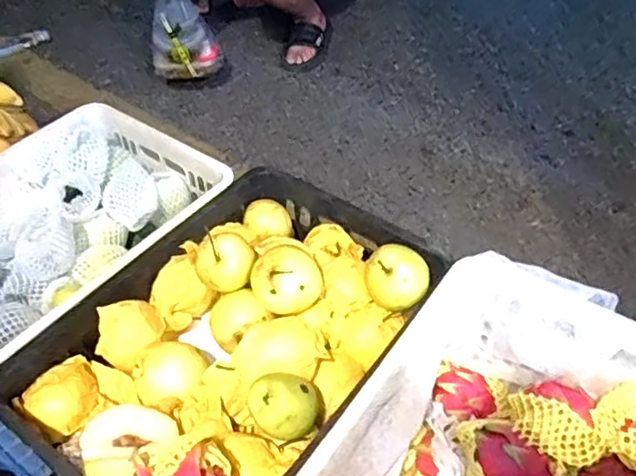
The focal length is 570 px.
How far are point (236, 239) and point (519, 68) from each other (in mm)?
1475

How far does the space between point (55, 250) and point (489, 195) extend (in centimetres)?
102.8

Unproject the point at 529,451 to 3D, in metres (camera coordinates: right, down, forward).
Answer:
(0.244, 0.247, 0.667)

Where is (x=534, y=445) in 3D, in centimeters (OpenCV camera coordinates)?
(25.3, 24.4, 67.7)

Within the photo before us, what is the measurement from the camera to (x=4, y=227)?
32.15 inches

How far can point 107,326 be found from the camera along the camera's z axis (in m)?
0.683

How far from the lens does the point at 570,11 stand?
2197 millimetres

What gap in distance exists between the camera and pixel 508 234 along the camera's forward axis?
53.45 inches

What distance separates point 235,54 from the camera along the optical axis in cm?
196.4

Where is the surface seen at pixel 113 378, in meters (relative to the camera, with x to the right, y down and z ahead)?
(-0.252, 0.172, 0.683)

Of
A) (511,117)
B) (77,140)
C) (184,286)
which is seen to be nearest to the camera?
(184,286)

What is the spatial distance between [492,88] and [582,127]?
0.314 metres

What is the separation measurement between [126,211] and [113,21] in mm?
1550

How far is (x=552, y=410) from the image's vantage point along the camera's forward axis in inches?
27.42

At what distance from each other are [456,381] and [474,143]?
944 millimetres

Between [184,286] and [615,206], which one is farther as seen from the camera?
[615,206]

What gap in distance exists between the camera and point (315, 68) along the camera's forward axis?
1.886 meters

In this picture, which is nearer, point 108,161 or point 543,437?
point 543,437

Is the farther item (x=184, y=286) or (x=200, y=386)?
(x=184, y=286)

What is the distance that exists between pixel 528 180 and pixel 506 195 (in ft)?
0.317

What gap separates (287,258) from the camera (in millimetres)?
682

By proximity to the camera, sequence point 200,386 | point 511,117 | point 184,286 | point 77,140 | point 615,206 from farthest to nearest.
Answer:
point 511,117, point 615,206, point 77,140, point 184,286, point 200,386

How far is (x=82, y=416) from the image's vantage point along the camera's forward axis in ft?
2.062
